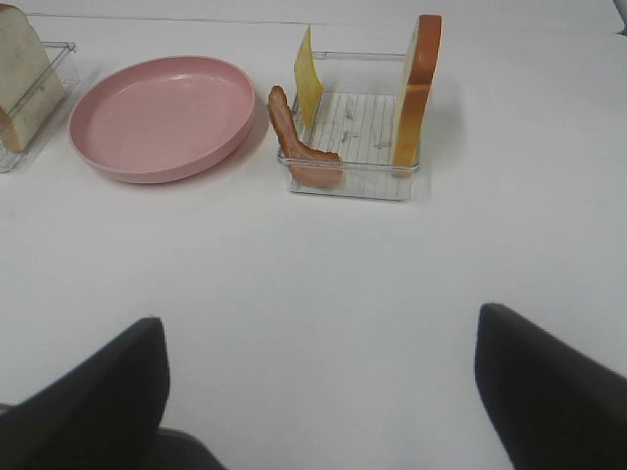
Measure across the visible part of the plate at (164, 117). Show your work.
Actual size ≈ 19.9 cm
Edge pixels: (72, 143), (254, 97)
Size in the image = √((254 − 72)² + (143 − 97)²) = 188 px
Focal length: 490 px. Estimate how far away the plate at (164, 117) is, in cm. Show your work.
Depth = focal length × actual size / size in the image = 490 × 19.9 / 188 = 51.9 cm
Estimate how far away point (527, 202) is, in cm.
46.7
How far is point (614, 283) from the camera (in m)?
0.404
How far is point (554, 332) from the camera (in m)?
0.379
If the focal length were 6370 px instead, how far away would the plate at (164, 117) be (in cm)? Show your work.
Depth = focal length × actual size / size in the image = 6370 × 19.9 / 188 = 674.3 cm
